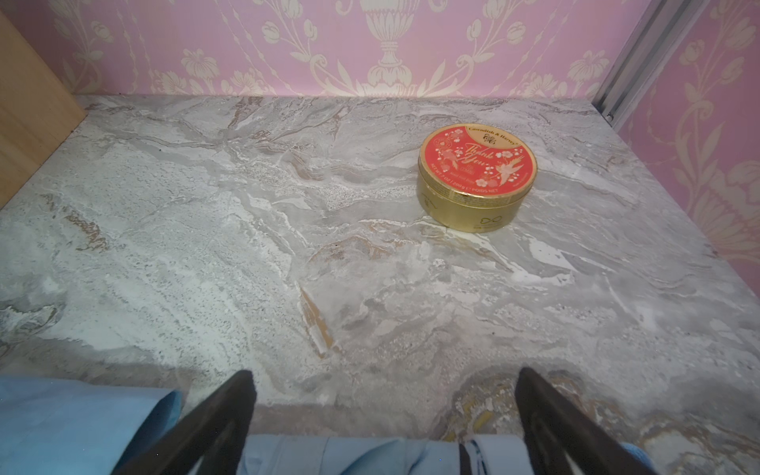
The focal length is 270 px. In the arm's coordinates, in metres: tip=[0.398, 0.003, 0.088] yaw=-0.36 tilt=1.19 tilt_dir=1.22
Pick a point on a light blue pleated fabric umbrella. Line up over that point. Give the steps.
Light blue pleated fabric umbrella: at (370, 456)
Spot straight below the gripper: (382, 422)
Offset right in the image ≈ -0.004 m
Offset up in the image ≈ -0.017 m
Image right, in the arm's axes = (cos(yaw), sin(yaw)) = (cos(-0.36), sin(-0.36)) = (0.936, -0.352)
Image up, in the arm's axes = (-sin(yaw), cos(yaw)) = (0.352, 0.936)
Move = offset right · image right + offset up · image up = -0.004 · (0.936, -0.352) + (-0.017) · (0.352, 0.936) = (-0.010, -0.015) m
New position = tip + move = (0.398, 0.003) + (-0.010, -0.015) = (0.388, -0.012) m
Length of the move = √((-0.010)² + (-0.015)²) = 0.018 m
Lined up before the move (within 0.02 m)? 0.018 < 0.02, so yes
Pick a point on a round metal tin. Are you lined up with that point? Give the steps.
Round metal tin: at (477, 176)
Spot straight below the gripper: (382, 422)
Offset right in the image ≈ 0.075 m
Offset up in the image ≈ 0.149 m
Image right, in the arm's axes = (cos(yaw), sin(yaw)) = (cos(-0.36), sin(-0.36)) = (0.936, -0.352)
Image up, in the arm's axes = (-sin(yaw), cos(yaw)) = (0.352, 0.936)
Move = offset right · image right + offset up · image up = 0.075 · (0.936, -0.352) + 0.149 · (0.352, 0.936) = (0.123, 0.113) m
New position = tip + move = (0.398, 0.003) + (0.123, 0.113) = (0.521, 0.116) m
Length of the move = √(0.123² + 0.113²) = 0.167 m
Lined up (within 0.02 m)? 0.167 ≥ 0.02, so no
